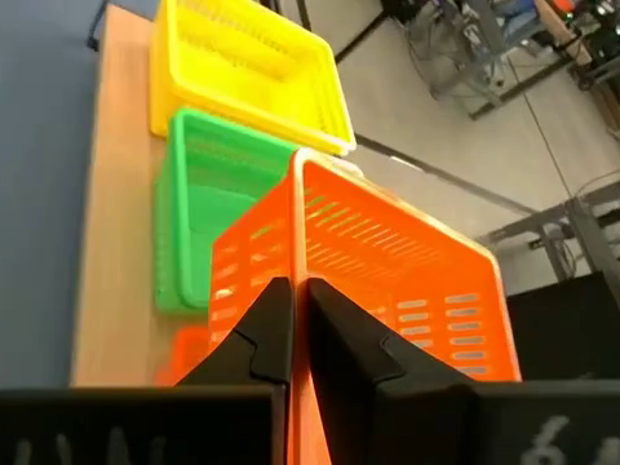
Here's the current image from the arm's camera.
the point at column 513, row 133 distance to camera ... 3.789 metres
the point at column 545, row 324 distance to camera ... 2.138 metres
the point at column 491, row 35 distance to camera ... 3.171 metres
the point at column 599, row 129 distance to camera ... 5.014 metres
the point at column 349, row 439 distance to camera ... 0.072 metres
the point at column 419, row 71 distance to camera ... 3.141 metres
